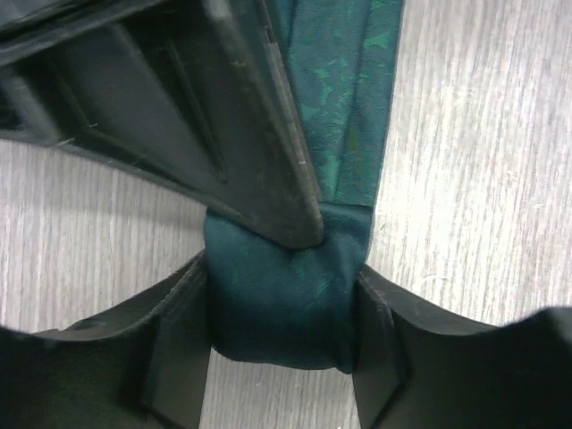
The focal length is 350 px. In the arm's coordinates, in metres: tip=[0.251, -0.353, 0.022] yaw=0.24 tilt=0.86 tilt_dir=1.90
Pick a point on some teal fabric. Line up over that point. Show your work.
Teal fabric: pixel (282, 303)
Spot straight below the gripper: (278, 259)
Error right in the image ≈ 0.005 m
Error up in the image ≈ -0.010 m
Image right, in the arm's axes = (cos(yaw), sin(yaw)) = (cos(0.24), sin(0.24)) = (0.971, 0.238)
Image up, in the arm's axes = (-sin(yaw), cos(yaw)) = (-0.238, 0.971)
Move = error right × image right + error up × image up = 0.005 × (0.971, 0.238) + (-0.010) × (-0.238, 0.971) = (0.007, -0.009) m
Goal = tip + move = (0.251, -0.353) + (0.007, -0.009) = (0.258, -0.362) m
Length of the move = √(0.007² + (-0.009)²) = 0.011 m
Lined up before the move (within 0.02 m)? 0.011 < 0.02, so yes
